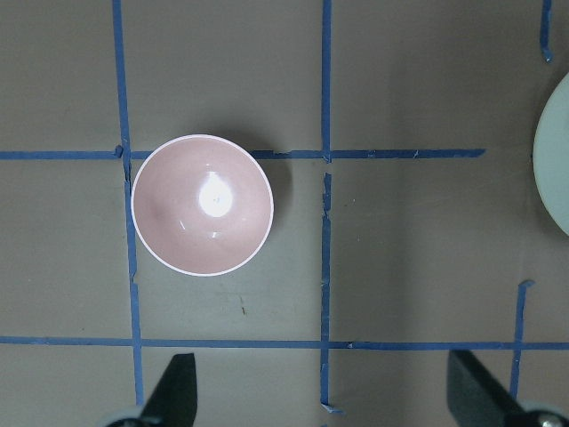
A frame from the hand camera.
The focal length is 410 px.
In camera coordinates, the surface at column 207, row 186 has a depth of 49 centimeters.
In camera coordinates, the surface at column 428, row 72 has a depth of 47 centimeters.
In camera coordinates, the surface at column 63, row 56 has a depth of 48 centimeters.
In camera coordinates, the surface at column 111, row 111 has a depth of 49 centimeters.
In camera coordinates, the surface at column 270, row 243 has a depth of 50 centimeters.
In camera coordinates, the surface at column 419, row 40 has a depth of 47 centimeters.
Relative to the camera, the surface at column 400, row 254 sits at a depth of 50 centimeters.
